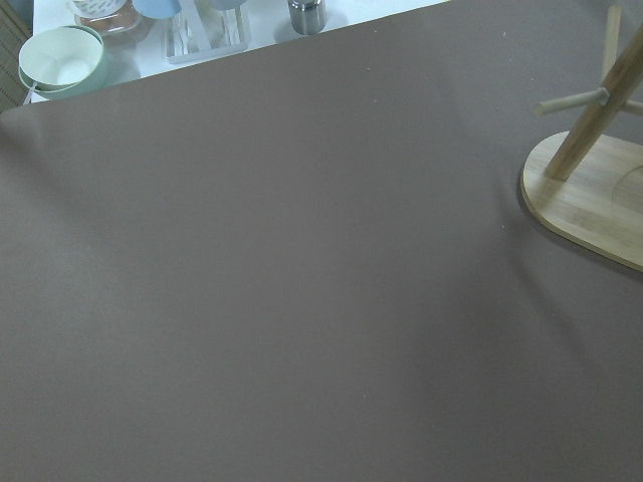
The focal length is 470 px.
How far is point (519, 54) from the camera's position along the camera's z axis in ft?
1.874

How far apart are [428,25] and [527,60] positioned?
132 mm

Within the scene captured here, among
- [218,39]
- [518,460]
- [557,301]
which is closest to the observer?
[518,460]

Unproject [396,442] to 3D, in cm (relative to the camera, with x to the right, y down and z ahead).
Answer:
(6.6, 17.7, 41.6)

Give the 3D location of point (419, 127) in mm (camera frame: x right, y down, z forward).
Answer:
(113, -136, 544)

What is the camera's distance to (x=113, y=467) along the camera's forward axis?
0.429 meters

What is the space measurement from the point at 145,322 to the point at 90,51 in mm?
497

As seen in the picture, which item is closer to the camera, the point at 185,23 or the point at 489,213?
the point at 489,213

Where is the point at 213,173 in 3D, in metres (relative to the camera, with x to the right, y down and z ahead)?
(-0.126, -0.082, 0.545)

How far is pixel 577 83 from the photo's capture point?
0.547 meters

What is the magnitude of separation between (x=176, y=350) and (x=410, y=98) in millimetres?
388

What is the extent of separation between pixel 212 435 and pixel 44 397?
17.7cm

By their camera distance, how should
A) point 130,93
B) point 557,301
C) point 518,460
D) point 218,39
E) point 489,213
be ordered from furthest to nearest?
point 218,39 → point 130,93 → point 489,213 → point 557,301 → point 518,460

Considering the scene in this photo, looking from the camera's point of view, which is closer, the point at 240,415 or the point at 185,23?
the point at 240,415

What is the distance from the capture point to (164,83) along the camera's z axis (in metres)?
0.605

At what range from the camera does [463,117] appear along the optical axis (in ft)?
1.782

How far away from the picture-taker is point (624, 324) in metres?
0.438

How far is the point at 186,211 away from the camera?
528 mm

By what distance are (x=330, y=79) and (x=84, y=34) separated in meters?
0.430

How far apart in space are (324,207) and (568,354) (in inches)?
11.01

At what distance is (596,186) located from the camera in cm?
48.5

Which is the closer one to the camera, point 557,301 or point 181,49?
point 557,301

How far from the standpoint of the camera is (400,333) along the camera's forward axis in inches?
17.84
